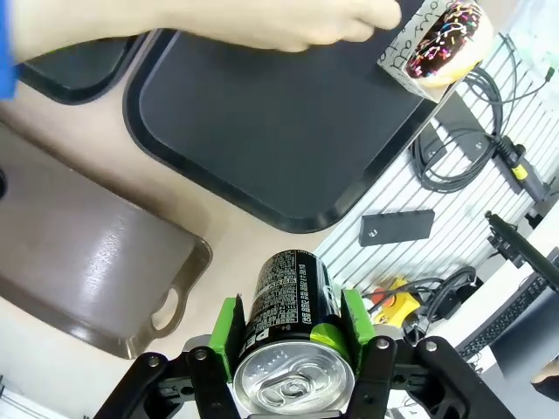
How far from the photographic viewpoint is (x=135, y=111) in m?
0.269

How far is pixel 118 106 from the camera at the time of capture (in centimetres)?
26.7

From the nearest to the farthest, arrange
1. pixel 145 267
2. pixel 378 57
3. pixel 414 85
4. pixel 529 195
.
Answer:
pixel 414 85 < pixel 378 57 < pixel 145 267 < pixel 529 195

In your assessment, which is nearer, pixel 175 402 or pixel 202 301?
pixel 175 402

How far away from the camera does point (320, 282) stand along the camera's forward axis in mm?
162

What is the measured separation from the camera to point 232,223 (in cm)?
35.1

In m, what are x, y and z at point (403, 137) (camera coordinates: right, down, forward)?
(0.134, -0.082, 0.318)

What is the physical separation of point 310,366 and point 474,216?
647 millimetres

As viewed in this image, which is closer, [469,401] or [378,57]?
[469,401]

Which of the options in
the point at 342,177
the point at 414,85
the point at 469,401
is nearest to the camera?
the point at 469,401

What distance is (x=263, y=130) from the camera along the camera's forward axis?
0.300 meters

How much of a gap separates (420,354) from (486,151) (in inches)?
21.81

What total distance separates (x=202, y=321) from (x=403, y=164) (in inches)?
16.29

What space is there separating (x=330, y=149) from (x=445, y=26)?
0.557ft

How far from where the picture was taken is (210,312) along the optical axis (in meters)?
0.420

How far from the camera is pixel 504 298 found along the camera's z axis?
26.98 inches

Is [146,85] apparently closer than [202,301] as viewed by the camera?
Yes

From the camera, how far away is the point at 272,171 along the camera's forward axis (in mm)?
325

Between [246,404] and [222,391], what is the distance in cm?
3.5

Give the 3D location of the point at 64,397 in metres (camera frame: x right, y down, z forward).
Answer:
(-0.546, 0.467, 0.567)

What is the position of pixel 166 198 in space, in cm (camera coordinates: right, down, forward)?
(-12.1, -1.6, 32.4)

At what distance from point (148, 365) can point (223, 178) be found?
0.785ft

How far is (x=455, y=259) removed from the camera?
26.16 inches
